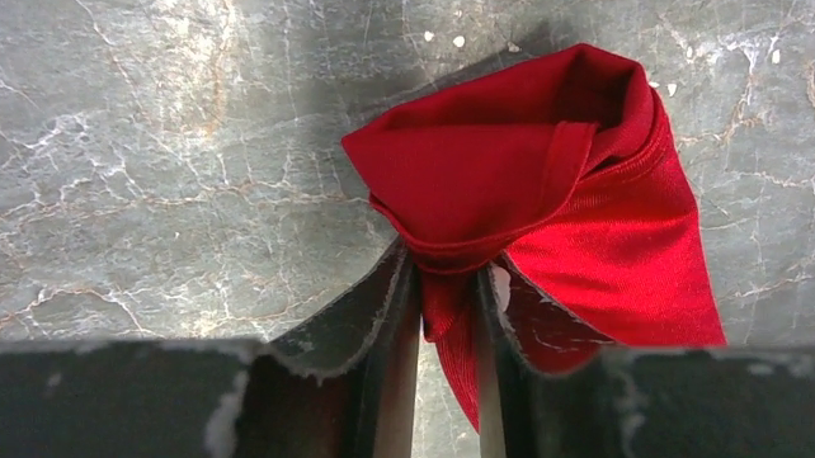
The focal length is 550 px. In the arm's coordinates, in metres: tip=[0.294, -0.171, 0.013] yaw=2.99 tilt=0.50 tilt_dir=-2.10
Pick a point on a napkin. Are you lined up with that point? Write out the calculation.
Napkin: at (514, 159)
Spot straight below the gripper: (444, 241)
Gap right in the picture ≈ 0.010 m
Gap up in the picture ≈ 0.033 m
Picture right, in the arm's axes = (cos(yaw), sin(yaw)) = (cos(2.99), sin(2.99)) = (-0.989, 0.151)
Picture up, in the arm's axes = (-sin(yaw), cos(yaw)) = (-0.151, -0.989)
Move = gap right × picture right + gap up × picture up = 0.010 × (-0.989, 0.151) + 0.033 × (-0.151, -0.989) = (-0.015, -0.031) m
Goal = tip + move = (0.294, -0.171) + (-0.015, -0.031) = (0.279, -0.202) m
Distance to move = √((-0.015)² + (-0.031)²) = 0.034 m
Lined up (within 0.02 m)? 0.034 ≥ 0.02, so no
